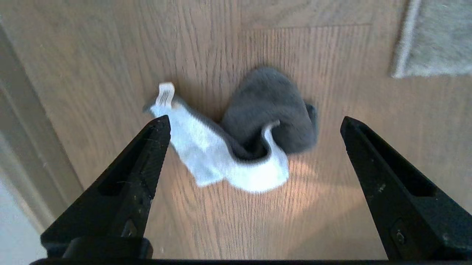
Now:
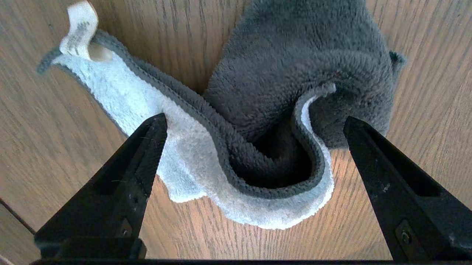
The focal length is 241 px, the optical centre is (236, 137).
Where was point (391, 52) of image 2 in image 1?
[308, 105]
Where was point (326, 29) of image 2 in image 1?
[277, 96]
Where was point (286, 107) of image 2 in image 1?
[258, 130]
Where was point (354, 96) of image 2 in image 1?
[290, 126]
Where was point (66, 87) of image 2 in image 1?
[144, 119]
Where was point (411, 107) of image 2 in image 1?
[330, 131]
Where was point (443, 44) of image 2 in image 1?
[337, 100]
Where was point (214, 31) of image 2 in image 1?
[225, 93]
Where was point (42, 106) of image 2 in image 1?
[128, 129]
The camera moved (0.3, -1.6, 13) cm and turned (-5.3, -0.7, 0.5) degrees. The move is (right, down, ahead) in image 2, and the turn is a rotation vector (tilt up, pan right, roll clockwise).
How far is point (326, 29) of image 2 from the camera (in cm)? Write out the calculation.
In image 1: (277, 96)
Lens distortion: small
Corrected for the turn = (277, 96) rotated by (5.3, 0.7, -0.5) degrees = (280, 72)
Disparity in x = 280 - 326 = -46 px
Pixels from centre = 280 - 236 = 44 px
Depth = (focal length × move right - pixels from centre × move ahead) / disparity = (241 × 0.3 - 44 × 13) / (-46) = (72.3 - 572) / (-46) = -499.7 / (-46) = 10.9 cm
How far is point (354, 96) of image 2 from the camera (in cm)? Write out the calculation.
In image 1: (290, 126)
Lens distortion: small
Corrected for the turn = (290, 126) rotated by (5.3, 0.7, -0.5) degrees = (293, 103)
Disparity in x = 293 - 354 = -61 px
Pixels from centre = 293 - 236 = 57 px
Depth = (focal length × move right - pixels from centre × move ahead) / disparity = (241 × 0.3 - 57 × 13) / (-61) = (72.3 - 741) / (-61) = -668.7 / (-61) = 11.0 cm
